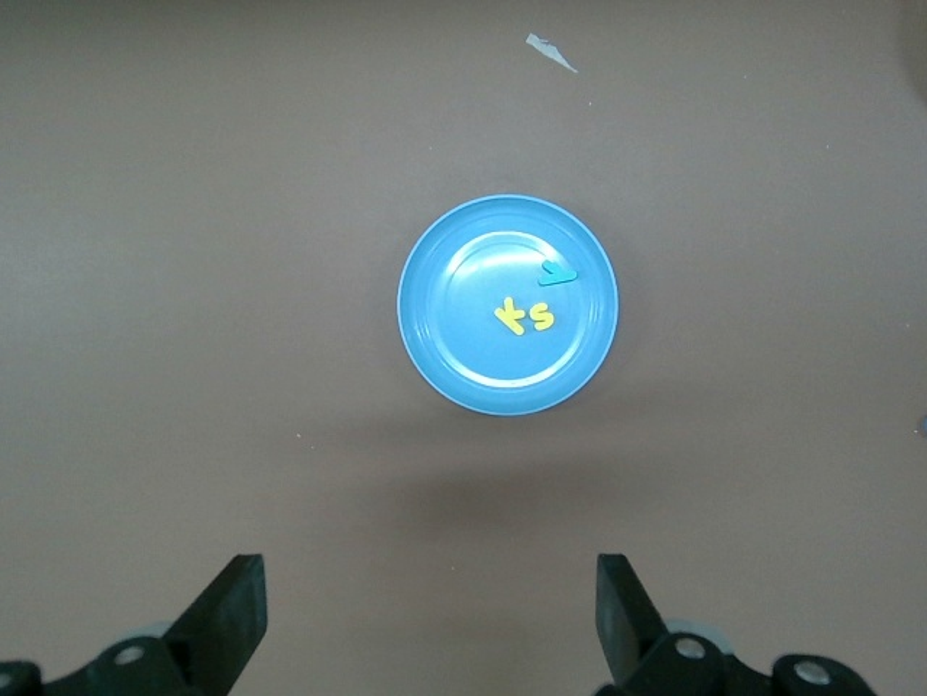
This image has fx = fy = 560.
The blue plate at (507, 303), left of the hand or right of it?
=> With respect to the fingers, the blue plate is located on the right.
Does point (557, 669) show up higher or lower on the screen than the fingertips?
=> Point (557, 669) is lower in the photo.
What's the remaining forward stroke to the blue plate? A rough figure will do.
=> The approach-axis offset between the TCP and the blue plate is 0.36 m.
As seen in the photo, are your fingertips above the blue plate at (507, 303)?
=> No.
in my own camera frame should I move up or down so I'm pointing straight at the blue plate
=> In the wrist camera image, pointing straight at the blue plate requires the gripper to move up.
